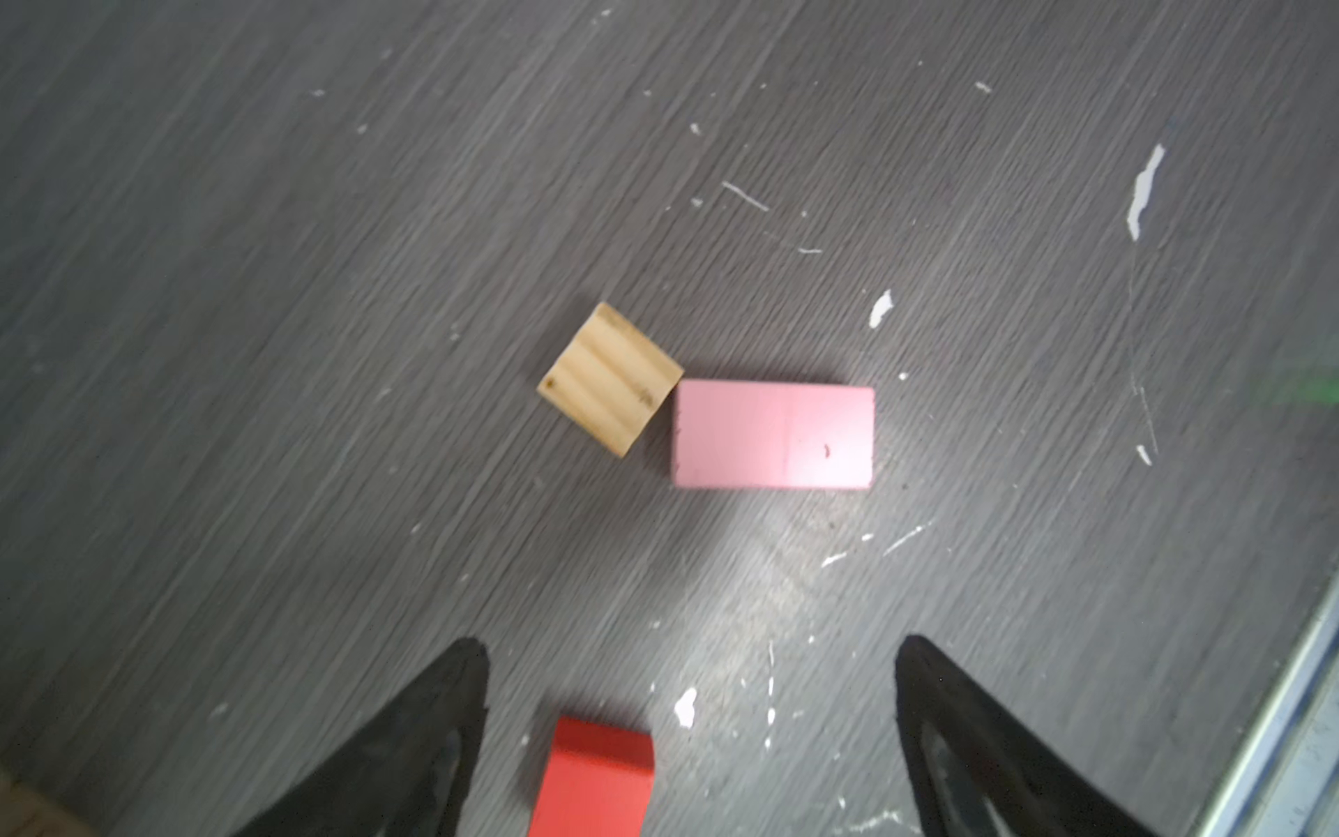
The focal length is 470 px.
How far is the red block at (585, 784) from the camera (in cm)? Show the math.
True size ≈ 3.0 cm
Edges: (543, 774), (649, 800)
Apparent size = √((649 - 543)² + (800 - 774)²) = 109 px
Distance from the camera = focal length · true size / apparent size = 470 · 3.0 / 109 = 12.9 cm
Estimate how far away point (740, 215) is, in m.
0.148
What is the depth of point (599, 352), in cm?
12.8
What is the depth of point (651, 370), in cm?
13.0
